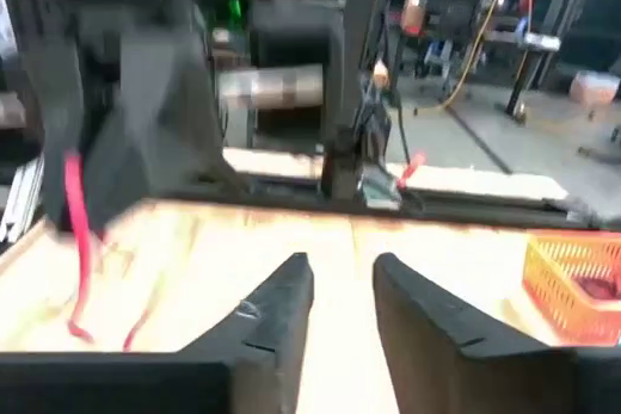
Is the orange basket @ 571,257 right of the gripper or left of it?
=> That's right.
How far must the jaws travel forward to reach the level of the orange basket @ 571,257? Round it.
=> 0.30m or so.
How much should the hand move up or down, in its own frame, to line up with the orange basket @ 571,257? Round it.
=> It's 0.16m down.
